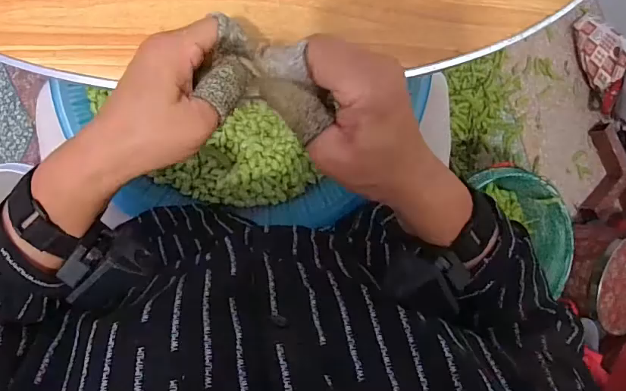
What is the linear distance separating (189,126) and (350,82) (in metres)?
0.083

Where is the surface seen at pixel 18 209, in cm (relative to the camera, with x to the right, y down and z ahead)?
(-16.8, 1.4, 23.1)

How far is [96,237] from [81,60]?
0.136 meters

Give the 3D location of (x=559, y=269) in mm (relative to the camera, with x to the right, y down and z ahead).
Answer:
(472, 157, 796)

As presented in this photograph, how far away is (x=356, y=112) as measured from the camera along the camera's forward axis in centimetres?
23.0

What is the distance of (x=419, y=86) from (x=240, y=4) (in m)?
0.236

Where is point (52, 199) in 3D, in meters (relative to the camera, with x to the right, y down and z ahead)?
(-0.142, 0.006, 0.228)

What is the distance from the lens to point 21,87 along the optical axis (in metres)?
0.963

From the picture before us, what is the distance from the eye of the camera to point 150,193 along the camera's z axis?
0.511m

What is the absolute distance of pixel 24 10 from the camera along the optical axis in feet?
0.927

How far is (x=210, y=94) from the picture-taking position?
0.230m

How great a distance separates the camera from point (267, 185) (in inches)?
21.89

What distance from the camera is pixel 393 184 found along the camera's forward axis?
244 millimetres

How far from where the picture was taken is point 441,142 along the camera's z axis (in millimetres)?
570

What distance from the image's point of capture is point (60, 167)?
22.7cm
